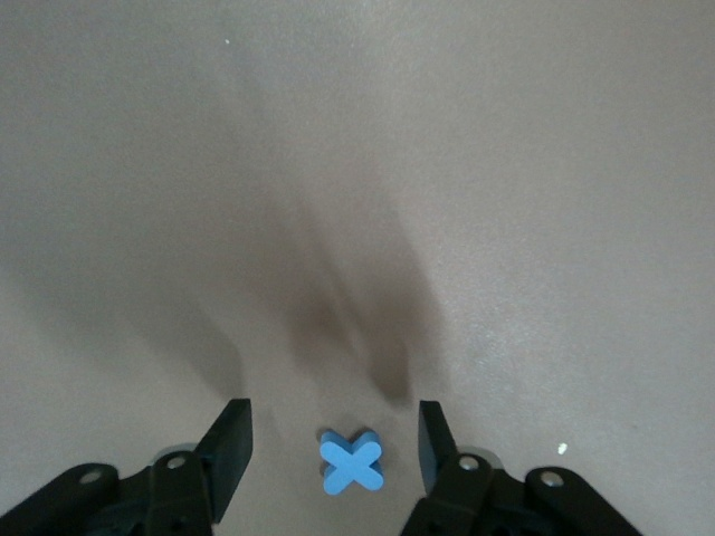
the spot at (613, 261) z distance from camera	15.8 cm
Euclidean the spot at (217, 156)–the spot at (161, 447)	11.8 cm
point-to-point distance the spot at (270, 410)–the spot at (613, 261)	14.2 cm
farther one between the spot at (161, 447) and the spot at (217, 156)	The spot at (161, 447)
the spot at (270, 410) depth from viewpoint	17.1 cm
